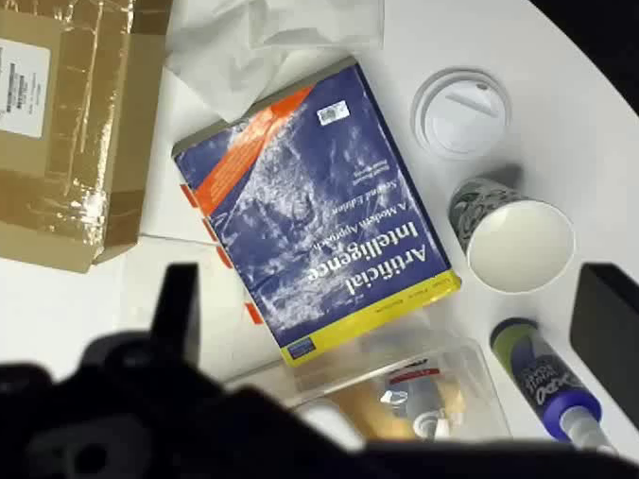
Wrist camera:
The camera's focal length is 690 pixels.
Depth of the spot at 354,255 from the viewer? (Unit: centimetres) 65.5
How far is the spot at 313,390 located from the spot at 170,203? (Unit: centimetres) 22.2
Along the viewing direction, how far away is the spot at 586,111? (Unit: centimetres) 67.0
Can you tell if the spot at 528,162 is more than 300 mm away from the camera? yes
